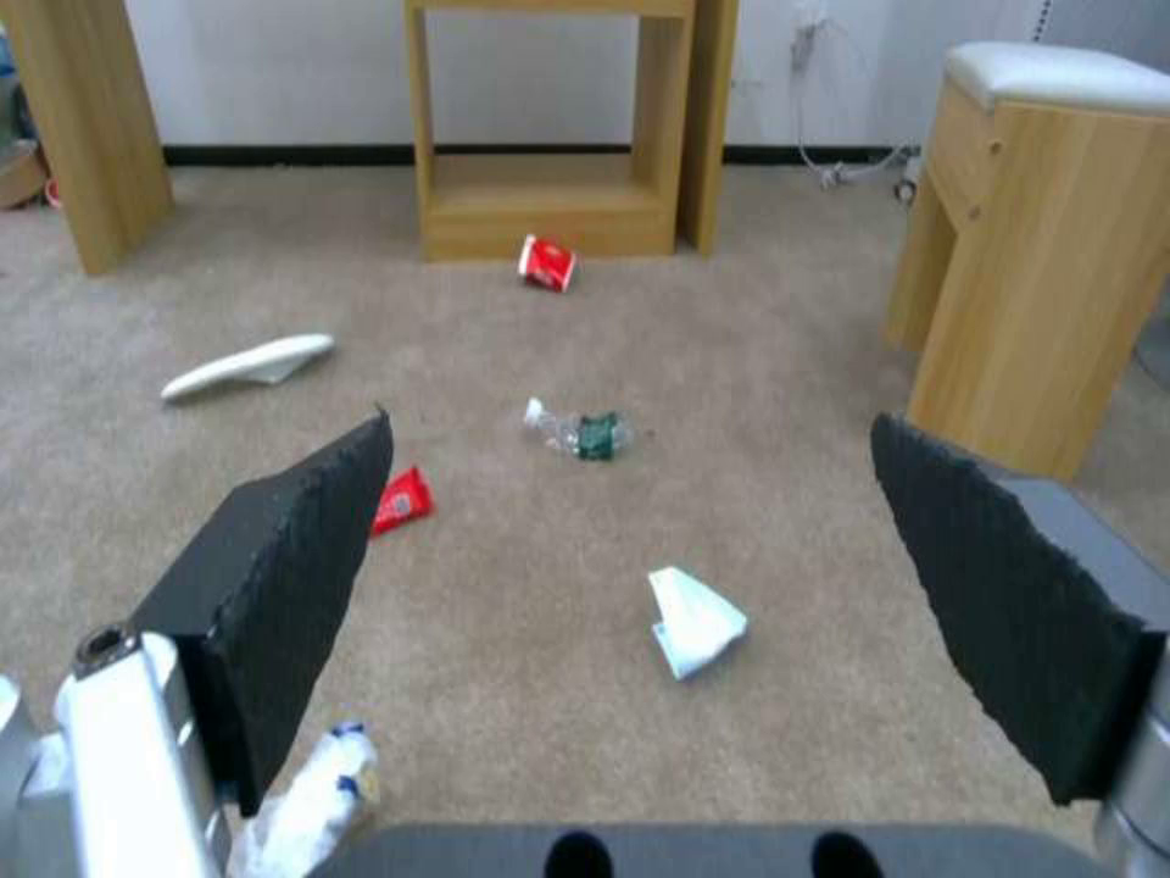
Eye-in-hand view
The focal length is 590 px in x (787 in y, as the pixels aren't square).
1. Teleop here, how wide is the red wrapper at (546, 264) so I can set the jaws? Reply in plain English.
Maybe 0.11 metres.
